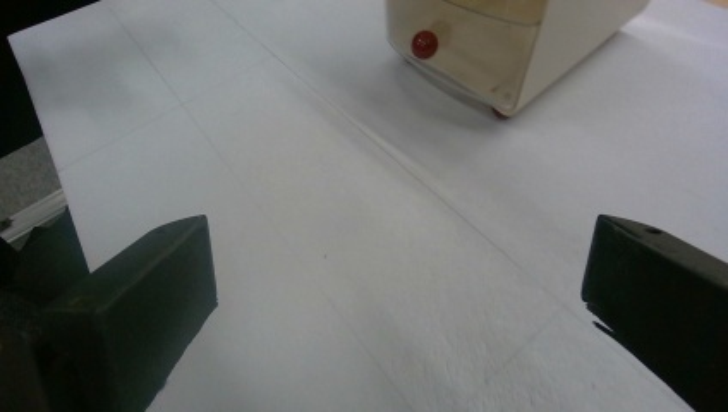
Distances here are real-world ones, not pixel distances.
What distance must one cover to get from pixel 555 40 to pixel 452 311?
16.4 cm

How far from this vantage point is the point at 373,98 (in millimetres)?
292

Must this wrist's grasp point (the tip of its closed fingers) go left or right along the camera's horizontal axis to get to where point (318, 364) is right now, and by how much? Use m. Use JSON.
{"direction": "left", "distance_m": 0.032}

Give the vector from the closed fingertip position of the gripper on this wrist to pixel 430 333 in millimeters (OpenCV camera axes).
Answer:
(25, 59, 79)

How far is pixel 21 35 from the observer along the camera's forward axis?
406 millimetres

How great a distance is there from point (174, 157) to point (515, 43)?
0.246 m

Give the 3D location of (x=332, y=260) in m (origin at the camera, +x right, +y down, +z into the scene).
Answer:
(-0.018, 0.032, 0.221)

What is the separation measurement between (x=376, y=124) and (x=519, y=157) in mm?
102

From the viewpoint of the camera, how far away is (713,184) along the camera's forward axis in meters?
0.219

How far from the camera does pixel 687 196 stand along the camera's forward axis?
0.216m

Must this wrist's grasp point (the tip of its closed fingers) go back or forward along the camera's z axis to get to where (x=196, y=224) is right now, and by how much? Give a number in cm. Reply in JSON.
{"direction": "back", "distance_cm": 3.0}

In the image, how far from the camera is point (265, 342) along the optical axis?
199mm

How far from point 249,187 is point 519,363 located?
0.194 m

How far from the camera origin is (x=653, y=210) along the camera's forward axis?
214mm

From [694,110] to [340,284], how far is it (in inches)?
10.38

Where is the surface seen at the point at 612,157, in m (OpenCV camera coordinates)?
(0.159, -0.031, 0.237)

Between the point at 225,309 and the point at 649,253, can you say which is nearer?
the point at 649,253

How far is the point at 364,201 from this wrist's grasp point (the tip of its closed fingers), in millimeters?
128

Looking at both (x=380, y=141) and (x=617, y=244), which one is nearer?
(x=617, y=244)

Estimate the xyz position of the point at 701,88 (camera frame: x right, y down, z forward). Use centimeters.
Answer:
(23.8, -8.3, 26.1)

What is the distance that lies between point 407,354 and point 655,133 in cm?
21.7

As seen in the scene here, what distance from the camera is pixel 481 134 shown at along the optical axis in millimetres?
260

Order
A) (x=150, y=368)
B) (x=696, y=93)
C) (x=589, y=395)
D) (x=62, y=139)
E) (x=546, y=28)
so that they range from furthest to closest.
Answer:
(x=62, y=139)
(x=696, y=93)
(x=546, y=28)
(x=589, y=395)
(x=150, y=368)

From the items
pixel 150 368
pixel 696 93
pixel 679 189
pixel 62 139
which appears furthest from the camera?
pixel 62 139

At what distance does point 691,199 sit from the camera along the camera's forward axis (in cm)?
21.5

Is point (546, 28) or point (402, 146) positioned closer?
point (546, 28)

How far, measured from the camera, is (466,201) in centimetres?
23.1
